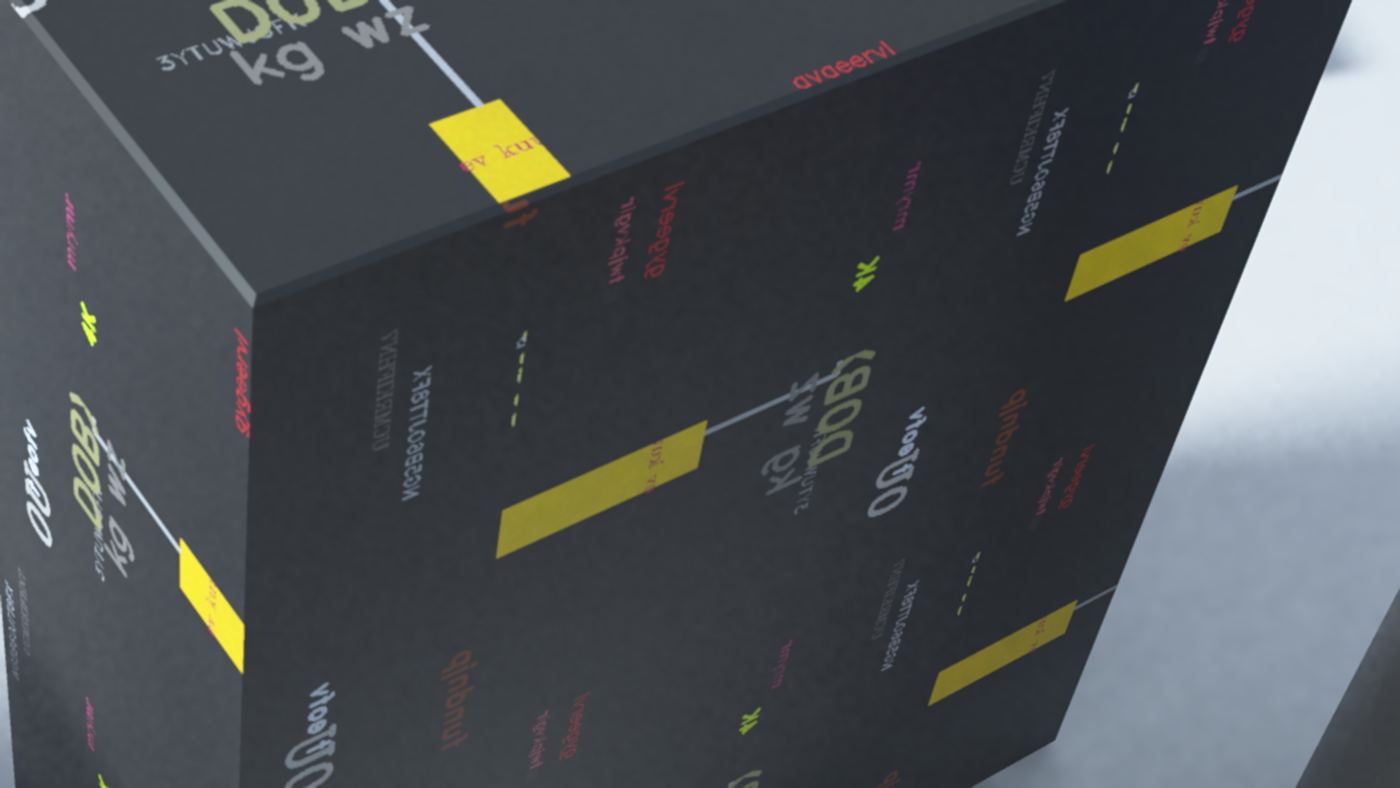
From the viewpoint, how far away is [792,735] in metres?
0.395

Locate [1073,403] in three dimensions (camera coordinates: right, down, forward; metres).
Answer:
(0.053, 0.001, 0.377)

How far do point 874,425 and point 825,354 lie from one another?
0.023 metres

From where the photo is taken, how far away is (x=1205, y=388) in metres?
0.531

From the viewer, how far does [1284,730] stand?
0.474 m

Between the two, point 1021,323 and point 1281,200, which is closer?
point 1021,323

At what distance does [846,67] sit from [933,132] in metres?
0.021

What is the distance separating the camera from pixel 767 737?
391mm

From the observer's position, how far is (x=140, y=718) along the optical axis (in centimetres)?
33.3

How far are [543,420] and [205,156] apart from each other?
52 millimetres

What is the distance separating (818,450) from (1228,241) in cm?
7.2

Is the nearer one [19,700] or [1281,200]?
[19,700]

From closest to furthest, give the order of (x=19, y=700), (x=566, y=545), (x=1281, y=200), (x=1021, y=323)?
(x=566, y=545), (x=1021, y=323), (x=19, y=700), (x=1281, y=200)

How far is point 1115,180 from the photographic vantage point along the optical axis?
1.117 ft

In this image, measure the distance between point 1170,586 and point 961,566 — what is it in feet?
0.373

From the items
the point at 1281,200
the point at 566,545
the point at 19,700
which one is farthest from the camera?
the point at 1281,200

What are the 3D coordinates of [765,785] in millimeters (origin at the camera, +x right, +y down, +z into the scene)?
(10, 59, 402)

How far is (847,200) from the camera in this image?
12.00 inches

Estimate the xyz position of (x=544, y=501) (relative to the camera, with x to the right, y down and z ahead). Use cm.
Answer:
(-1.8, 1.2, 30.9)

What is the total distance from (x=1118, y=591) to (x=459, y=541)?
0.706ft

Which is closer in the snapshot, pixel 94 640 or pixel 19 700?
pixel 94 640

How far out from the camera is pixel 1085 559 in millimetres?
418

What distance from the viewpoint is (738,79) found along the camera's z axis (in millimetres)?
285
